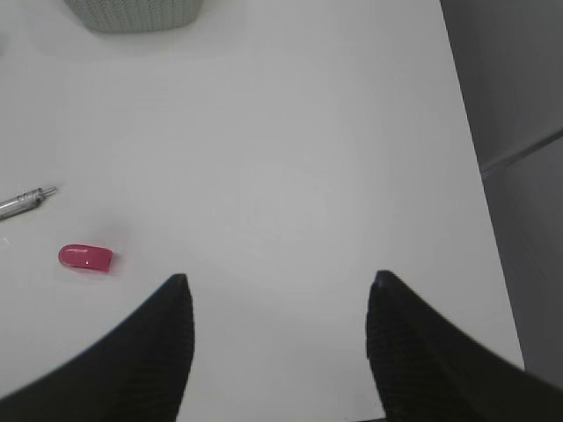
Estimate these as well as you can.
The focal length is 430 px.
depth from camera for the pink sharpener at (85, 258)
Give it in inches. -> Roughly 13.9 inches.
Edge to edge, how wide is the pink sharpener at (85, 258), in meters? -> I'd estimate 0.019 meters.
